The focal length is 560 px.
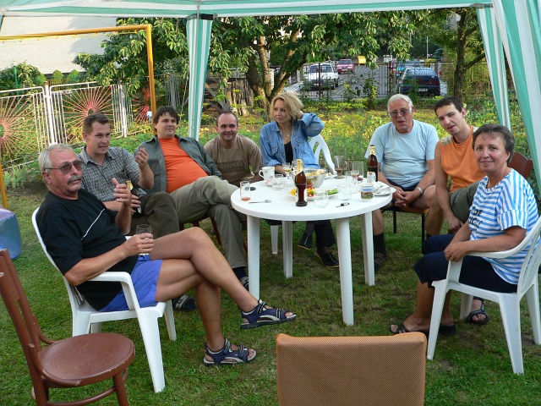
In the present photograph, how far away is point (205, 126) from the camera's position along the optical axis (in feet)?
38.3

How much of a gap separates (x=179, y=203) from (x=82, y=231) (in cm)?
155

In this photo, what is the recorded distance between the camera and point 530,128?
2.82 metres

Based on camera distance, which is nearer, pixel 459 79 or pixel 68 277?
pixel 68 277

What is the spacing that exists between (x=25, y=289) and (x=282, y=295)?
1.93 m

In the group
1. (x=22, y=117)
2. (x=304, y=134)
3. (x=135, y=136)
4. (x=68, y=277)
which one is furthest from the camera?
(x=135, y=136)

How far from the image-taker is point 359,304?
3.70 m

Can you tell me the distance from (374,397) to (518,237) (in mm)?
1563

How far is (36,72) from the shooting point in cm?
1429

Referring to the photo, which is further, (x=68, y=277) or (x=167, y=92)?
(x=167, y=92)

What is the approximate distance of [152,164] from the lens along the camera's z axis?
4.48 m

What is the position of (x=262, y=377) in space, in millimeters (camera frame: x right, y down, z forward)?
(-41, 898, 2855)

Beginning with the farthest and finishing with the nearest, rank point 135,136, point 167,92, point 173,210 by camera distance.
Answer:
1. point 167,92
2. point 135,136
3. point 173,210

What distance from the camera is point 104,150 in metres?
3.91

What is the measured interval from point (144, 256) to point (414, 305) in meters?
1.77

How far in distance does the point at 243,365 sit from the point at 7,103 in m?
6.13

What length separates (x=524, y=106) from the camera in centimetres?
281

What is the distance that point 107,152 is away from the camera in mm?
4012

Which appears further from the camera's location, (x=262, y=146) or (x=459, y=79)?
(x=459, y=79)

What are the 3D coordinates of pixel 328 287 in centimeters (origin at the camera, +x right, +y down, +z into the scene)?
(42, 61, 401)

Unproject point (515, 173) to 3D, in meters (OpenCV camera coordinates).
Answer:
(1.21, -0.14, 2.75)

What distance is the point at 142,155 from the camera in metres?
4.03

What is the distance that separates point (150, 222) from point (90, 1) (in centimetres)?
156
